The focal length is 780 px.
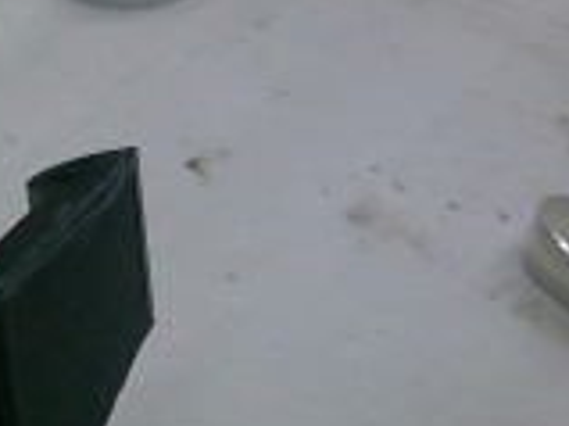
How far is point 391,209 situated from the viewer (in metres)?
0.212

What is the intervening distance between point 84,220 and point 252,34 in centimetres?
19.8

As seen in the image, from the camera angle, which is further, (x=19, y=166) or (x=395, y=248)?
(x=19, y=166)

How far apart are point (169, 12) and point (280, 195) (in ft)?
0.346

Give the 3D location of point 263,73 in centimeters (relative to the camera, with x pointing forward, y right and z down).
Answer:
(25.8, -0.6, -4.6)

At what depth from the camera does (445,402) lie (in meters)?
0.171

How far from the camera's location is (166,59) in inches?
10.45

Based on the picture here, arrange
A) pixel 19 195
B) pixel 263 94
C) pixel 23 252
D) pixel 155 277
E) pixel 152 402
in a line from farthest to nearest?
pixel 263 94, pixel 19 195, pixel 155 277, pixel 152 402, pixel 23 252

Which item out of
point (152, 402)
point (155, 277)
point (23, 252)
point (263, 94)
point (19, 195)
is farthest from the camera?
point (263, 94)

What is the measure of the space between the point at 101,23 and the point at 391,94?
4.32 inches

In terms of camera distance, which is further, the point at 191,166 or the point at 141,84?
the point at 141,84

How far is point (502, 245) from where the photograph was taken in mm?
202

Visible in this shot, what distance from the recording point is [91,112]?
9.74 inches

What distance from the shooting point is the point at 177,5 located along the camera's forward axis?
0.950 ft

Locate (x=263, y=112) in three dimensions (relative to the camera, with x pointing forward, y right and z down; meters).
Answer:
(0.244, -0.006, -0.032)

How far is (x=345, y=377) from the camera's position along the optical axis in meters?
0.176

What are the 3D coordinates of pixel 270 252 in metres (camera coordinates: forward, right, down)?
(0.203, -0.003, 0.010)

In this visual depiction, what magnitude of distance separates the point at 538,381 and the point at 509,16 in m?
0.155

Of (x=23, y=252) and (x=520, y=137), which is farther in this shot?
(x=520, y=137)

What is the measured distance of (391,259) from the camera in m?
0.200

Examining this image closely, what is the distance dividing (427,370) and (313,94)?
10.6 centimetres

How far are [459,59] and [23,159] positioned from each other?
0.143 m

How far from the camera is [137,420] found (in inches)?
6.77
